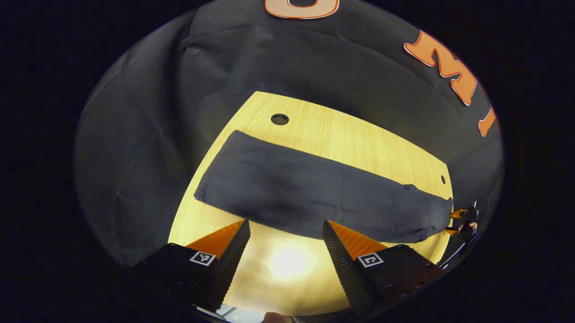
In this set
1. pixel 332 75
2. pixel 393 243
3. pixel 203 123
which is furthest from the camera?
pixel 203 123

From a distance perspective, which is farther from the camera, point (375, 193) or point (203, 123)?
point (203, 123)

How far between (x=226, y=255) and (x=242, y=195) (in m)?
0.22

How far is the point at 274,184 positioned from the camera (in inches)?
12.20

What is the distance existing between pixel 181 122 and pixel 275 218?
2.292 ft

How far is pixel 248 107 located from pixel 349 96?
36.3 centimetres

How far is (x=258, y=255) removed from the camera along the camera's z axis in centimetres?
22.2

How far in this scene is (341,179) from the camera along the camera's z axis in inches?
13.36

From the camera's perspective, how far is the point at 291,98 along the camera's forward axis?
0.51 m

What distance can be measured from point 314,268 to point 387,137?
0.57 meters

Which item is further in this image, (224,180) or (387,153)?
(387,153)

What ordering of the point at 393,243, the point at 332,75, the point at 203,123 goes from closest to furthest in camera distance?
1. the point at 393,243
2. the point at 332,75
3. the point at 203,123

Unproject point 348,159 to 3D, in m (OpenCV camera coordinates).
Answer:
(0.172, -0.013, 0.380)

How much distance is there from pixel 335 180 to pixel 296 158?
116mm

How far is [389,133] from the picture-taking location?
49.2 cm

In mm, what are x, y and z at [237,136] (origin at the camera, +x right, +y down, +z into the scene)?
(-136, -86, 368)

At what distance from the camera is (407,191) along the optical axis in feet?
1.13

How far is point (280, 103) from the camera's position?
0.48m

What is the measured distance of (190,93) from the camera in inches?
19.96

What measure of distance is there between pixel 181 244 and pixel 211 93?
0.72 m

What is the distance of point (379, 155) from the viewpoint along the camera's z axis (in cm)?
41.0

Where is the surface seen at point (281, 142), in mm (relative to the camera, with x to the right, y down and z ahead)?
(-16, -65, 382)

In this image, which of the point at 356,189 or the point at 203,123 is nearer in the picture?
the point at 356,189
